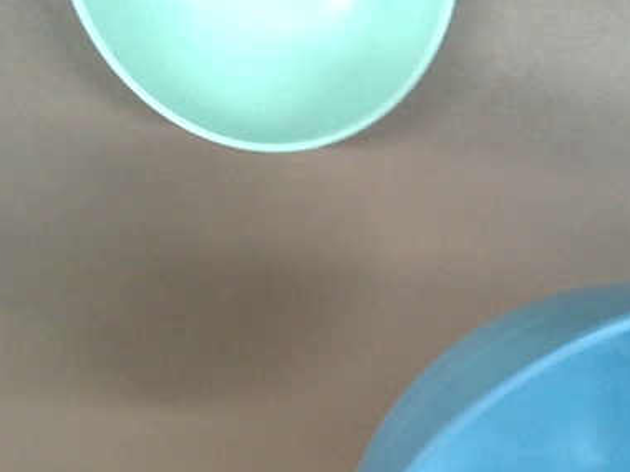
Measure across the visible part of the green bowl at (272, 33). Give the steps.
Real size: about 12.5 cm
Edge pixels: (90, 34), (443, 34)
Apparent size = 443 - 90 = 353 px
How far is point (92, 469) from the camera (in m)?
0.350
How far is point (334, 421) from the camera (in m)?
0.367
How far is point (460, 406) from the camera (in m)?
0.122
